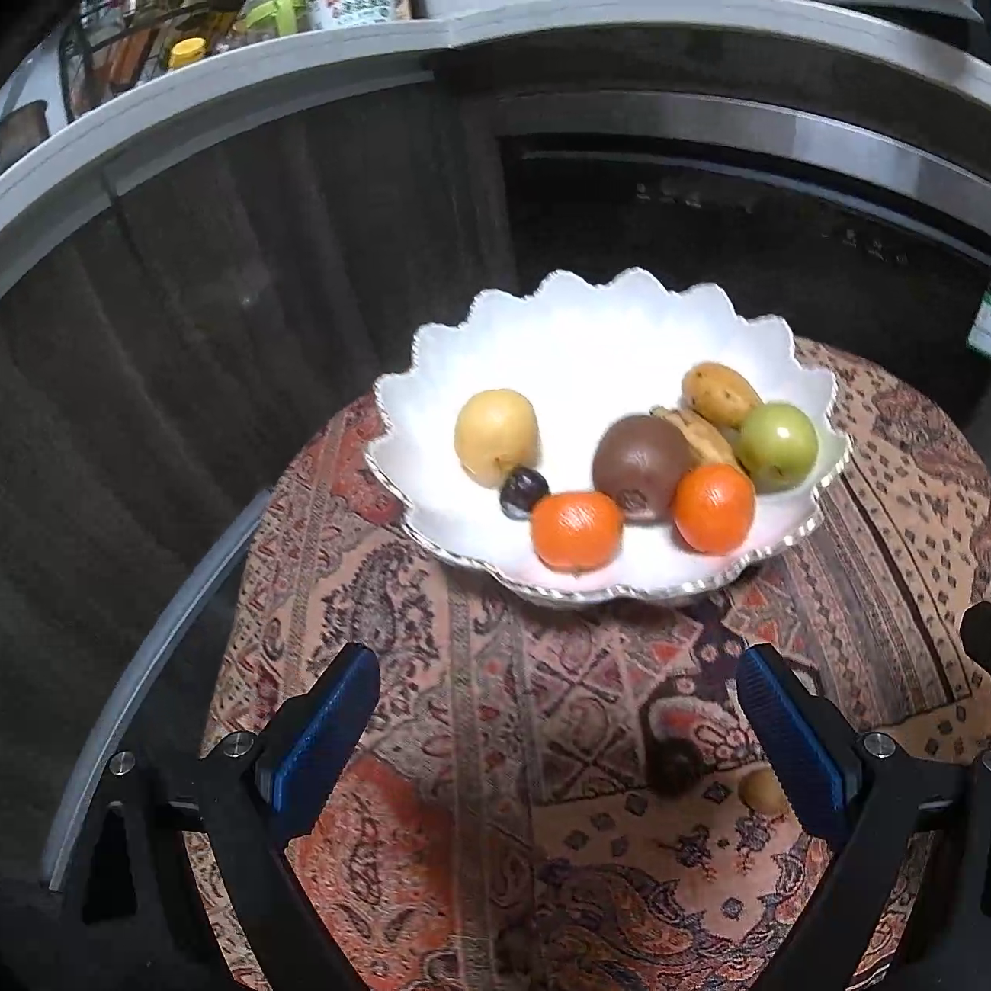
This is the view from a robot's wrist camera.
the yellow fruit seen at 497,424 how wide
Tell me briefly.
About 5.1 cm.
Depth reading at the yellow fruit seen at 497,424? Answer in a sentence.
I'd estimate 26.6 cm.
Which has the larger depth value, the white scalloped bowl or the dark brown round fruit seen at 641,459? Answer in a sentence.
The white scalloped bowl is more distant.
